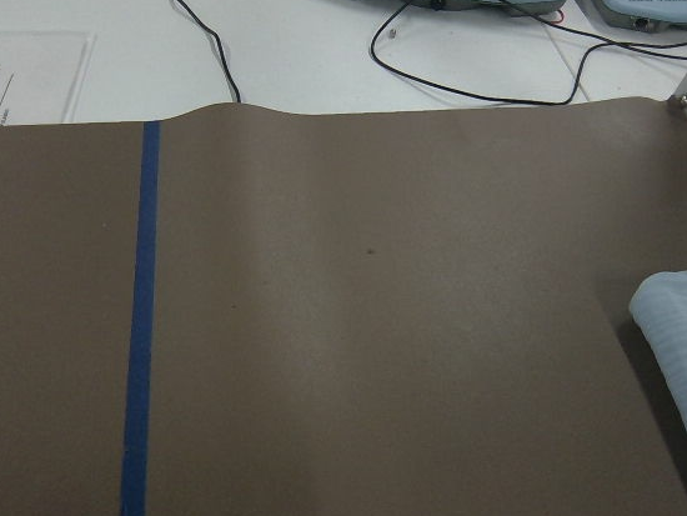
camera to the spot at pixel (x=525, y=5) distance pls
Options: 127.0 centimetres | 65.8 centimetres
65.8 centimetres
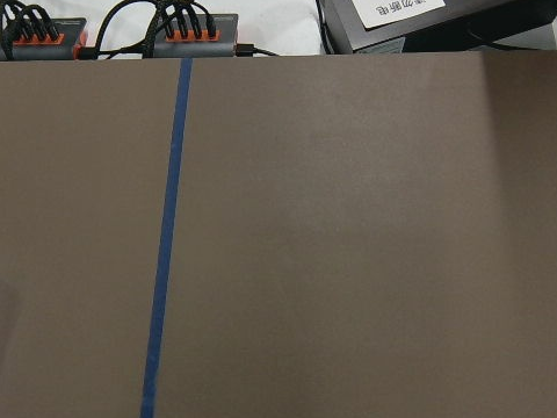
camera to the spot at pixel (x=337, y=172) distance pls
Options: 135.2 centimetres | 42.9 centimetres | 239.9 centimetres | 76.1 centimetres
42.9 centimetres
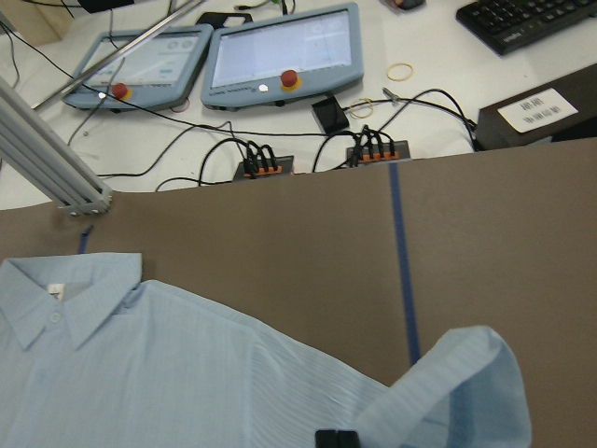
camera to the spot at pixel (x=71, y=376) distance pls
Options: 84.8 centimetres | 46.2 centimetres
46.2 centimetres
